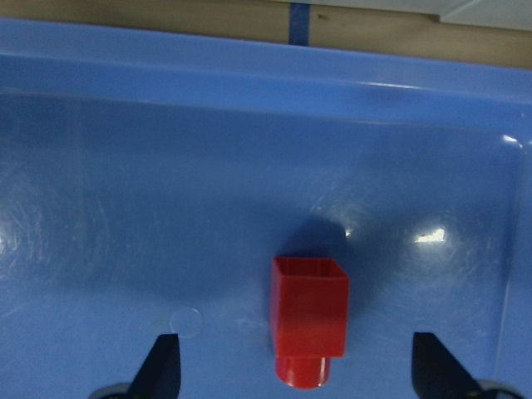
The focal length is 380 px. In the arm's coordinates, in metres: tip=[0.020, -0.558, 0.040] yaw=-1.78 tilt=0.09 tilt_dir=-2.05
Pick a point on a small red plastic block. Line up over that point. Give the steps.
Small red plastic block: pixel (309, 319)
Where the gripper would land: (294, 328)
Offset right in the picture: about 0.006 m
Offset up in the picture: about 0.003 m
Picture right, in the arm's axes = (cos(yaw), sin(yaw)) = (cos(-1.78), sin(-1.78)) = (-0.208, -0.978)
Picture up, in the arm's axes = (-sin(yaw), cos(yaw)) = (0.978, -0.208)
Move = offset right * picture right + offset up * picture up = 0.006 * (-0.208, -0.978) + 0.003 * (0.978, -0.208) = (0.002, -0.006) m
New position = tip + move = (0.020, -0.558) + (0.002, -0.006) = (0.022, -0.564) m
Distance to move = sqrt(0.002^2 + (-0.006)^2) = 0.006 m
Lined up already (within 0.02 m)? 0.006 < 0.02, so yes
